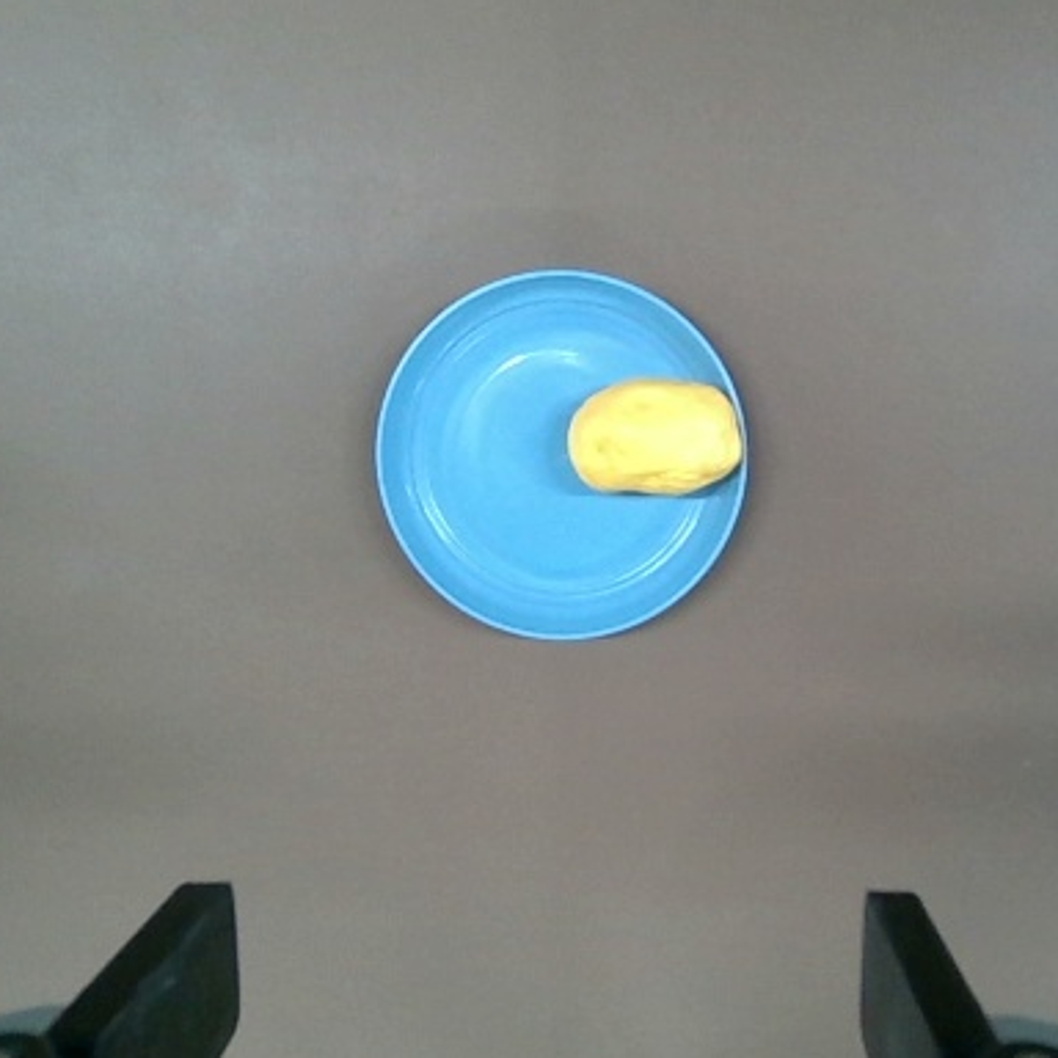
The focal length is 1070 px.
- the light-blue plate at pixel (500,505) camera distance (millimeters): 594
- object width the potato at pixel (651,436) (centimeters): 5.9
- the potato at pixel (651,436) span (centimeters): 9.0
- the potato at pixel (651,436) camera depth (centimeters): 54.9
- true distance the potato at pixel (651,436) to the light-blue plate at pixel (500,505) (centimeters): 10.1
